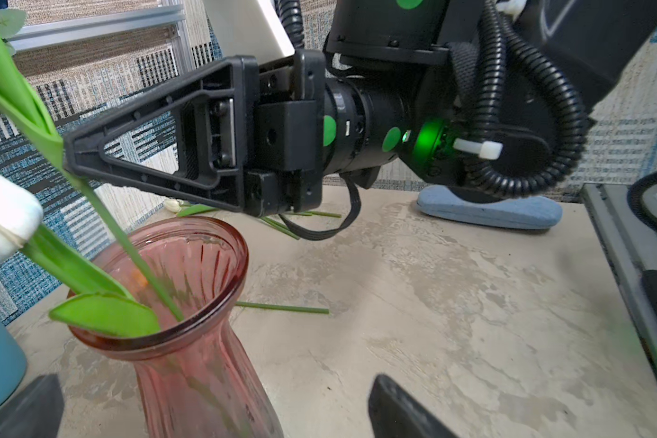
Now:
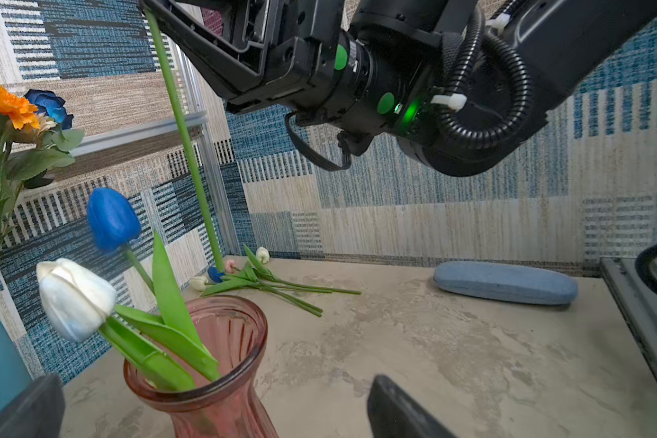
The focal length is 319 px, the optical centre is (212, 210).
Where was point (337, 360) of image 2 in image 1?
[314, 282]
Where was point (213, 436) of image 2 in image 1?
[180, 378]
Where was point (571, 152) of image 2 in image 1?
hidden
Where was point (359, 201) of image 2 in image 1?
hidden
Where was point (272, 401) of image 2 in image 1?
[246, 323]
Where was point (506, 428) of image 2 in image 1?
[476, 348]
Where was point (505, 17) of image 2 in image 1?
moved
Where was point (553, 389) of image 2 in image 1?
[524, 311]
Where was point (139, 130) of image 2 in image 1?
[100, 22]
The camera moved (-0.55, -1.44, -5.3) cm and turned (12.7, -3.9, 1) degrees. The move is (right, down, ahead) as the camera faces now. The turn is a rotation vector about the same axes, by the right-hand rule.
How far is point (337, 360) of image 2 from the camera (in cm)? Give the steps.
Match in image 1: (314, 282)
Lens distortion: small, but non-square pixels can throw off triangulation
Estimated depth: about 45.5 cm
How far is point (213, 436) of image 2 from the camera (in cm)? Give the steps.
Match in image 1: (180, 378)
Lens distortion: small, but non-square pixels can throw off triangulation
Estimated depth: about 19.6 cm
